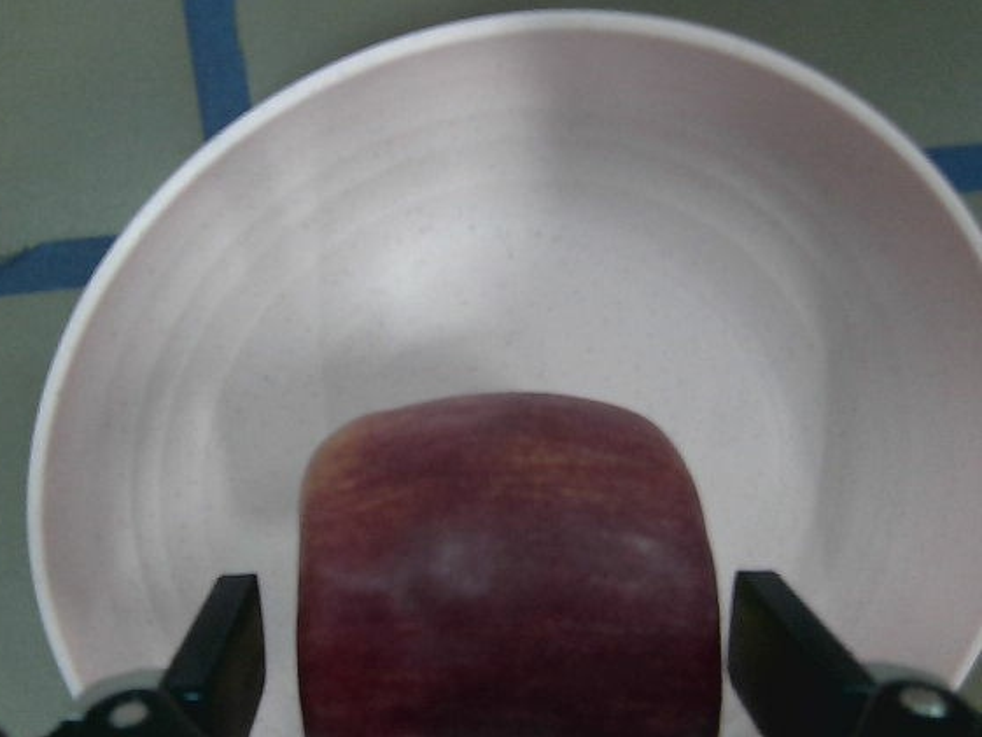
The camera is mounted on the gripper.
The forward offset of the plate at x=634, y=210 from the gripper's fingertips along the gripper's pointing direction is 1.8cm.
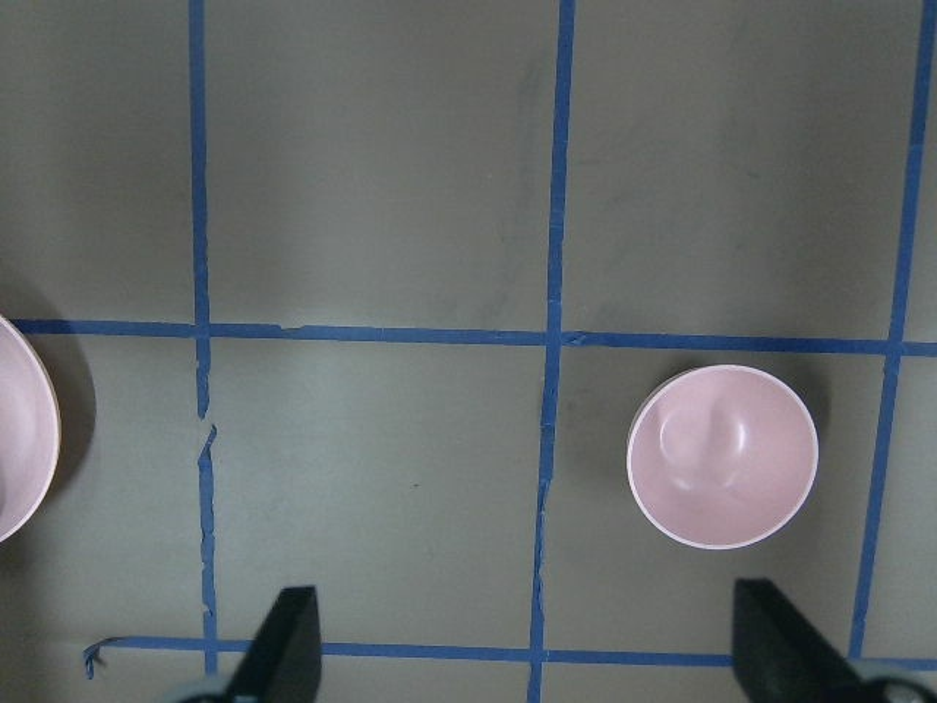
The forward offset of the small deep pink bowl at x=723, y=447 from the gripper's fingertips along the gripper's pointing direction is 31.4cm.
